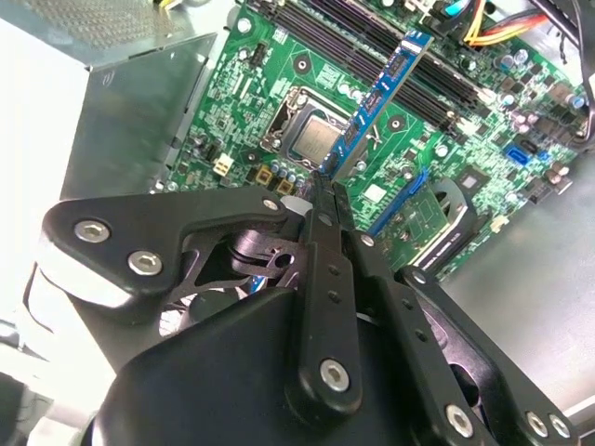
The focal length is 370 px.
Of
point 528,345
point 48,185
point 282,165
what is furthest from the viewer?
point 282,165

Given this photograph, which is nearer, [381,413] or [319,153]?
[381,413]

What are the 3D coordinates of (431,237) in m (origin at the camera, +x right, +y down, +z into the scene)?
(0.080, 0.010, 0.216)

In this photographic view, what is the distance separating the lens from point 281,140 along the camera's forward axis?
26.4cm

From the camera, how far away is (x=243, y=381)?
0.06 m

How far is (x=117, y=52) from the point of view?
0.440 feet

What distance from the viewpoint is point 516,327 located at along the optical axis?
0.24m

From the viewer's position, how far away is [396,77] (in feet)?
0.55

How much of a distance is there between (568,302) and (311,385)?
0.22 m

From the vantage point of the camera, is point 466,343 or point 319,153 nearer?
point 466,343

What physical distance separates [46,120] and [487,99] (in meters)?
0.22

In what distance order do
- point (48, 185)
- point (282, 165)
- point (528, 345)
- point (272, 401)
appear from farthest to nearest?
point (282, 165), point (528, 345), point (48, 185), point (272, 401)

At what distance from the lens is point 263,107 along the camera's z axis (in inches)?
10.07

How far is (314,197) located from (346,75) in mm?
129

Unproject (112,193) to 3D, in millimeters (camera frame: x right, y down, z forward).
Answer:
(-102, -15, 203)

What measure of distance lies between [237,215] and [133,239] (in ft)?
0.10

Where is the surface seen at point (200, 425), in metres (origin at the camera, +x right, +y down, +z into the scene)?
(-0.014, 0.031, 0.054)

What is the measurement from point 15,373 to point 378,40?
266mm

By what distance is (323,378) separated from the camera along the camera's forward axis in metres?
0.06

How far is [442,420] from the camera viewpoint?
0.07m

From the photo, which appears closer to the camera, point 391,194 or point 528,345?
point 528,345

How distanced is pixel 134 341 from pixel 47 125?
0.307 feet

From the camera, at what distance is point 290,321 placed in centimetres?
8.2
